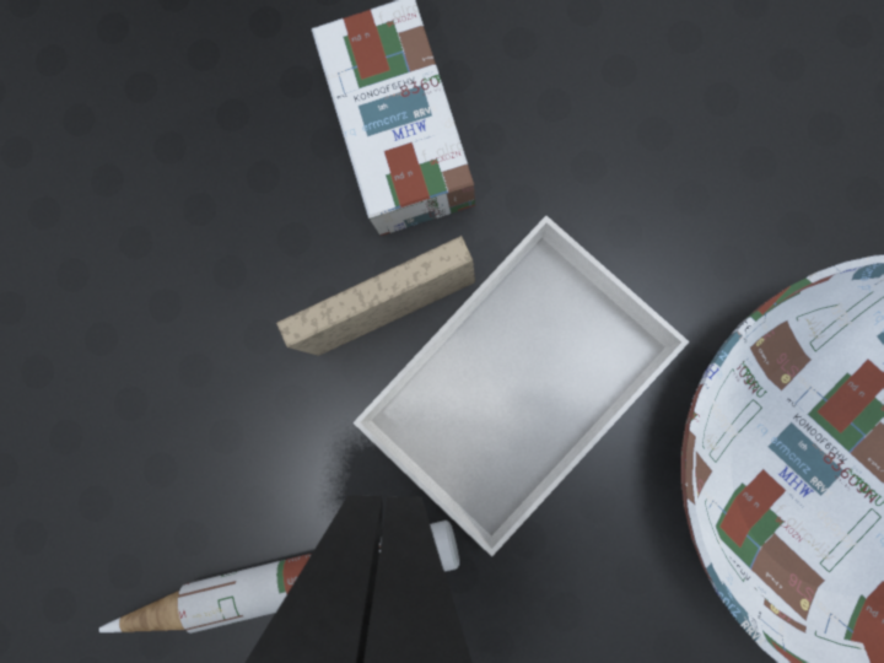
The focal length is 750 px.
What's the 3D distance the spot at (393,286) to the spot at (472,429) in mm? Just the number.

67

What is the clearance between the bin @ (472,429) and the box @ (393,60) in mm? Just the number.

25

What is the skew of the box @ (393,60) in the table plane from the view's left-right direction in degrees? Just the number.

73

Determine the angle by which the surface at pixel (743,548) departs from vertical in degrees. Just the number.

50

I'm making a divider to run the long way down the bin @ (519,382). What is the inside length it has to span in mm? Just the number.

92

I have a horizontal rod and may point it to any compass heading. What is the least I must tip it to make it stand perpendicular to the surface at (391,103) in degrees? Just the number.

90

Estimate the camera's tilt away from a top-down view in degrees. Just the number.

7

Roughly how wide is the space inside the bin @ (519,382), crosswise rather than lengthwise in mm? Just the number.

60

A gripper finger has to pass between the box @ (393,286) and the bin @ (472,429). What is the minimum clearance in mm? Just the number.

5

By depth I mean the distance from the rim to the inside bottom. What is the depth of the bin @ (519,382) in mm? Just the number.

24

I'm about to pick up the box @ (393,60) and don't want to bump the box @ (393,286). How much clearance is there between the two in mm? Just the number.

19

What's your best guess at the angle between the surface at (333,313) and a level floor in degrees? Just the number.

1

